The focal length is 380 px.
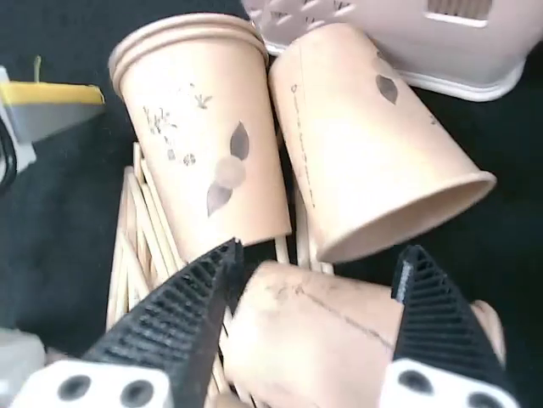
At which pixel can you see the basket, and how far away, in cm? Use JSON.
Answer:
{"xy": [458, 42], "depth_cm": 15.7}

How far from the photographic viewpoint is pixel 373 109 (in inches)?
5.63

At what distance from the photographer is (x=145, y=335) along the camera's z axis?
9.0cm

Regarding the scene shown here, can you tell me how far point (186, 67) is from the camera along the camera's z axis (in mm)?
153

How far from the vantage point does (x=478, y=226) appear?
0.599 feet

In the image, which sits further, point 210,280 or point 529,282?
point 529,282

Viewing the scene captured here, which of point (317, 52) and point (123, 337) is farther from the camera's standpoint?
point (317, 52)

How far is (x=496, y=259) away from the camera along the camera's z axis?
17.9 centimetres

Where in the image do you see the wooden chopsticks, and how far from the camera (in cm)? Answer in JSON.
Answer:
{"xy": [143, 229], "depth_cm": 21.9}

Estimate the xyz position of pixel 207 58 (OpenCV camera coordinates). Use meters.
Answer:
(-0.030, -0.059, 0.155)

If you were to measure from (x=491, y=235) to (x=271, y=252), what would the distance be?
10.7 centimetres

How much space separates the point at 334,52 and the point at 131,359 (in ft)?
0.43

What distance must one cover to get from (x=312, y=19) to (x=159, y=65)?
2.73 inches

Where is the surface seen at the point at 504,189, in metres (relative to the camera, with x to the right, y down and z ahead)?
(0.106, -0.007, 0.182)

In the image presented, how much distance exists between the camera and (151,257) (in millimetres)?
217

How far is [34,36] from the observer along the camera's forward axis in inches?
10.58

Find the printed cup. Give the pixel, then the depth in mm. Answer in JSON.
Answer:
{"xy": [204, 137], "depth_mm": 156}

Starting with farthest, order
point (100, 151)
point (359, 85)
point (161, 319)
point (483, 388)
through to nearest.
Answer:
1. point (100, 151)
2. point (359, 85)
3. point (161, 319)
4. point (483, 388)

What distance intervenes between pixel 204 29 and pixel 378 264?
0.13 m

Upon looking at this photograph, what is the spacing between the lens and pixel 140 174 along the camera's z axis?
8.93 inches
